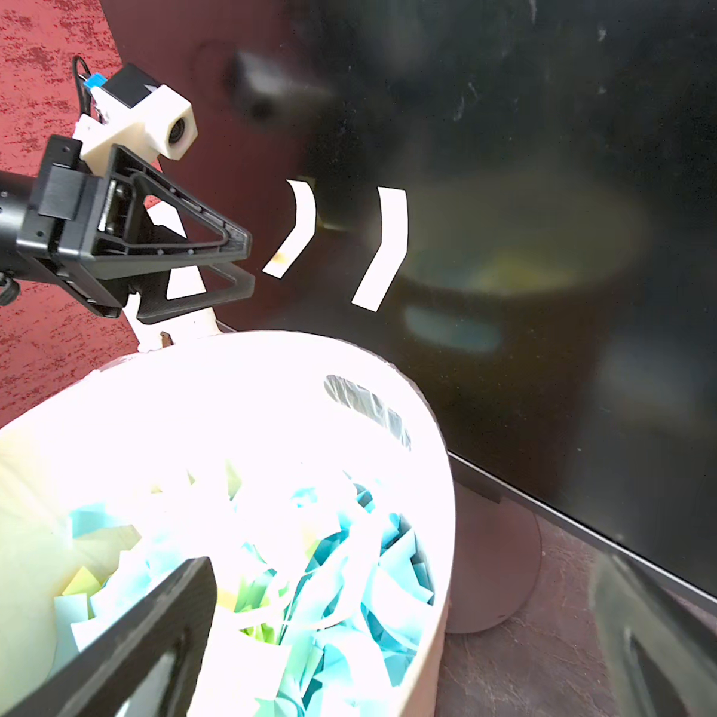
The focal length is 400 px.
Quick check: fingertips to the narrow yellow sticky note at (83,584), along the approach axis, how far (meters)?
0.110
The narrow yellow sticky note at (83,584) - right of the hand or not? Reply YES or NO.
NO.
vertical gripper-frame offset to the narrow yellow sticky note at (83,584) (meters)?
down 0.160
